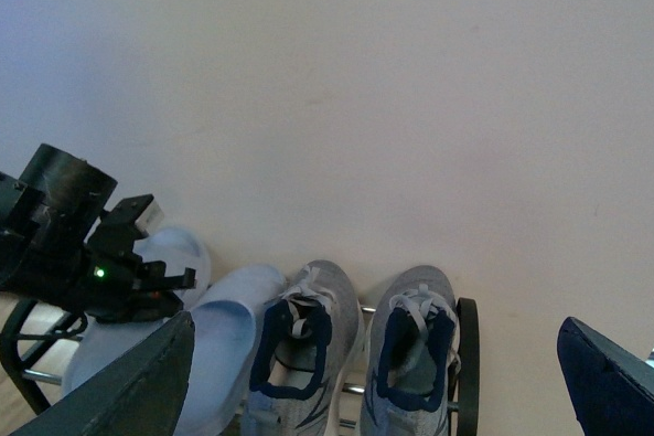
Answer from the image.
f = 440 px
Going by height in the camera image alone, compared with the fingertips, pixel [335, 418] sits lower.
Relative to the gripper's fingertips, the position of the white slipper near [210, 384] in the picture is lower.
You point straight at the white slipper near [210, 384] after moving 13.6 cm to the left and 27.2 cm down.
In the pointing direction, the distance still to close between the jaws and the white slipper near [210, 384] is 21.5 cm.
